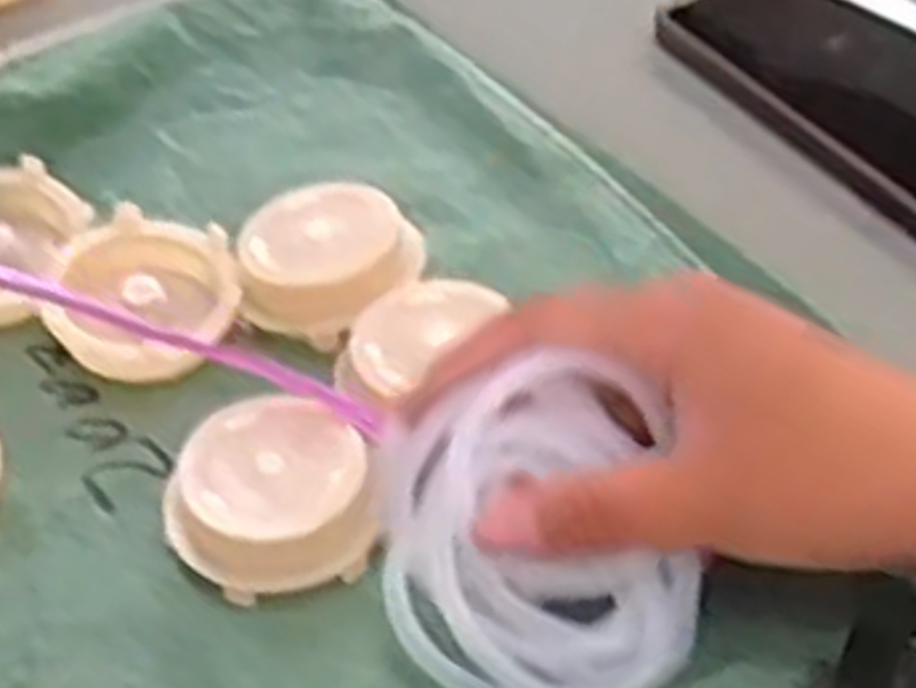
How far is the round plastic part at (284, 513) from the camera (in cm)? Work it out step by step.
Edge pixels: (161, 500), (376, 500)
Actual size ≈ 5.5 cm
Size in pixels = 376 - 161 = 215 px
Focal length ≈ 1540 px
Distance from the camera = focal length × actual size / size in pixels = 1540 × 5.5 / 215 = 39.4 cm
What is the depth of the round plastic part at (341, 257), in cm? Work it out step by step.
Edge pixels: (236, 261), (426, 261)
Actual size ≈ 5.7 cm
Size in pixels = 426 - 236 = 190 px
Distance from the camera = focal length × actual size / size in pixels = 1540 × 5.7 / 190 = 46.2 cm
